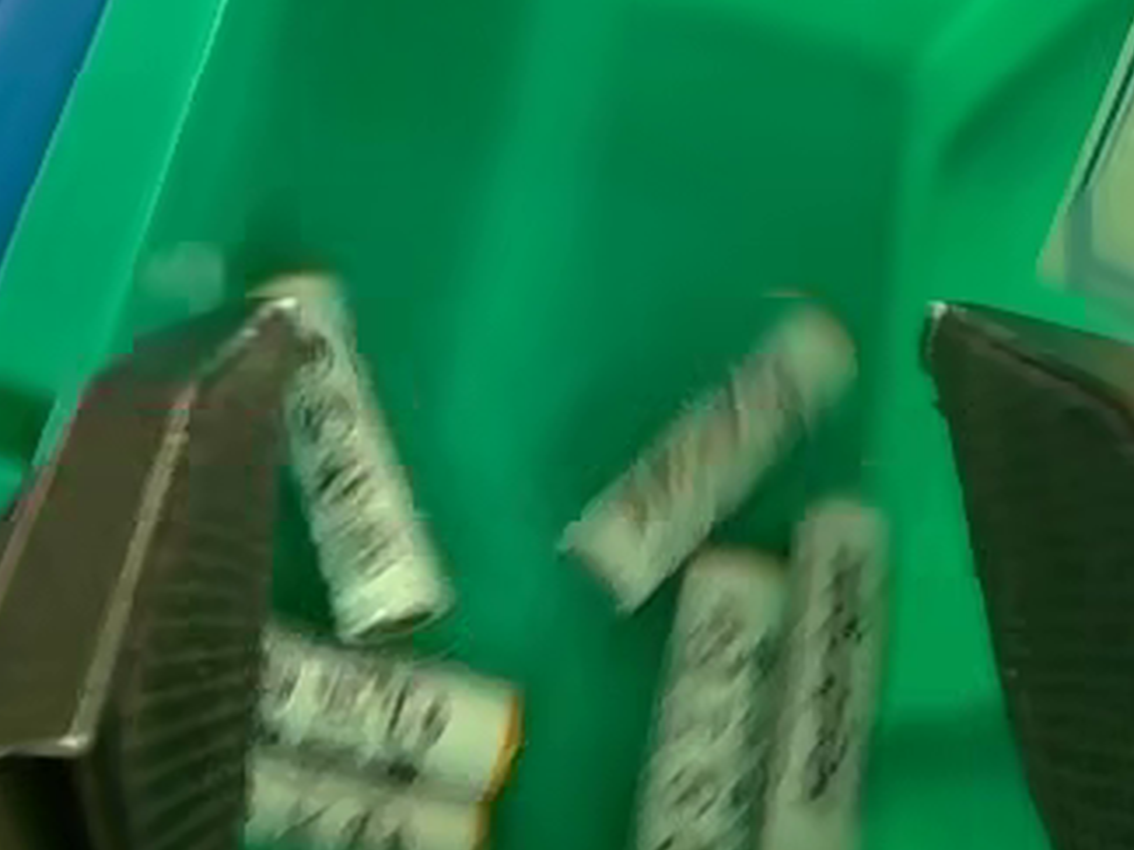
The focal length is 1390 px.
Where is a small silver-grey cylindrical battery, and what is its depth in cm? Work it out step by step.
Location: (635, 536)
Endpoints: (679, 416), (750, 487)
Apparent size = √((750 − 679)² + (487 − 416)²) = 100 px
Physical size ≈ 1.4 cm
Depth = focal length × physical size ÷ apparent size = 1390 × 1.4 ÷ 100 = 19.5 cm
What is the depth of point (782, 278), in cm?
21.1
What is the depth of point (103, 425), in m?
0.07
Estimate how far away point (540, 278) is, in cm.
20.7
